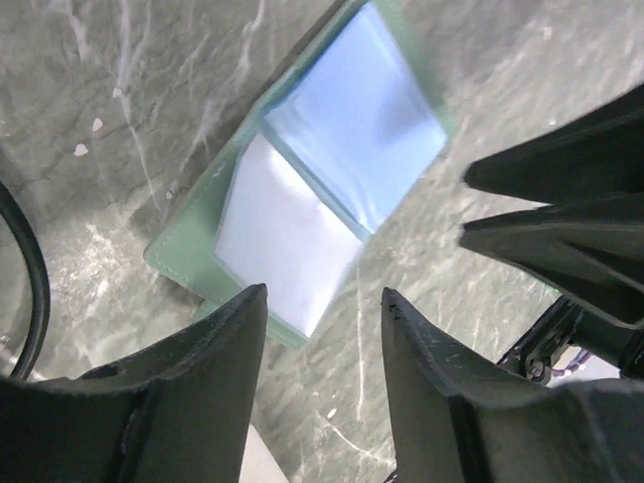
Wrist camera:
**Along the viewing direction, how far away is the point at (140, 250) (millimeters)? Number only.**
183

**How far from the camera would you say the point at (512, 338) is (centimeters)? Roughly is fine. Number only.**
42

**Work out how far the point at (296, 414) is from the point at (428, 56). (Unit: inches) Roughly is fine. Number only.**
9

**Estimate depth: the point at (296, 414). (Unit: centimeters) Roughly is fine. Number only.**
28

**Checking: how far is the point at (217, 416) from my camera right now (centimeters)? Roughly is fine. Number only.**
9

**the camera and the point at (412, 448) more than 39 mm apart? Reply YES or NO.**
YES

